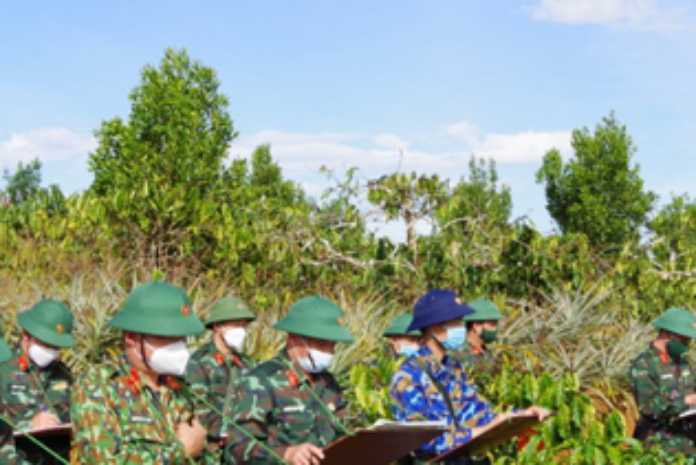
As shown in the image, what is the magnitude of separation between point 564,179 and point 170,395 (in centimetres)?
2325

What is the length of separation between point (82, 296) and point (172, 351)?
5.67 meters

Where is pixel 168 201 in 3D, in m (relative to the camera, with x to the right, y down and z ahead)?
(-1.85, -0.31, 11.69)

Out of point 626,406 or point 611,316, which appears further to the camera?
point 611,316

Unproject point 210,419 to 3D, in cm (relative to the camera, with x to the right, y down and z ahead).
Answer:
(-61, 84, 497)

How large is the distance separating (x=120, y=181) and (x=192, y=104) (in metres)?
8.00

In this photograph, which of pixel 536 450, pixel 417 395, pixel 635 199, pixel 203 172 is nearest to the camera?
pixel 536 450

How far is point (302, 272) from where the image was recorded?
11886 millimetres

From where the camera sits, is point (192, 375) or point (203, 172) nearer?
point (192, 375)

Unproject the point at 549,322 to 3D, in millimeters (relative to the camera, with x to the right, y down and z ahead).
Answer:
(1866, 837, 10058)

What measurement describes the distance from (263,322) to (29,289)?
2.06 meters

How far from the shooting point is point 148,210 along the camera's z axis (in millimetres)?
11661

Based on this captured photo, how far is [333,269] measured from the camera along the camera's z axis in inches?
461

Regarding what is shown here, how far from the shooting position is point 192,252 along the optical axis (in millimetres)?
11577

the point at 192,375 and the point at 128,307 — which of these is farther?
the point at 192,375

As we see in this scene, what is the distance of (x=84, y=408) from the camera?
369 centimetres

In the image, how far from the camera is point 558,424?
482 centimetres

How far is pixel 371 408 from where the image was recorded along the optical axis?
5.75 metres

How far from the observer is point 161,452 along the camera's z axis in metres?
3.79

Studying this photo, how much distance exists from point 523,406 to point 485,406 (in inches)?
25.9

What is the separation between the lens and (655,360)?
7015 mm

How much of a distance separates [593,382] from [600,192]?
56.0 feet

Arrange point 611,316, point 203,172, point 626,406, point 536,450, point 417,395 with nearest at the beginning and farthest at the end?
1. point 536,450
2. point 417,395
3. point 626,406
4. point 611,316
5. point 203,172
